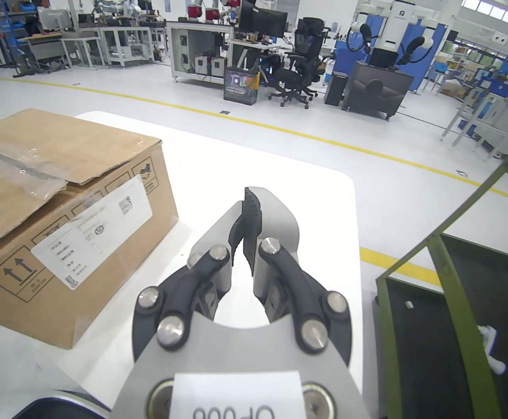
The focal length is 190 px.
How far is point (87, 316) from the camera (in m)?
0.225
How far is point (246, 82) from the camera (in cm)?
269.6
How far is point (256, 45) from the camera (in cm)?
261.7
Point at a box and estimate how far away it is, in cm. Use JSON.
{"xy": [76, 223], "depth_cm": 18.4}
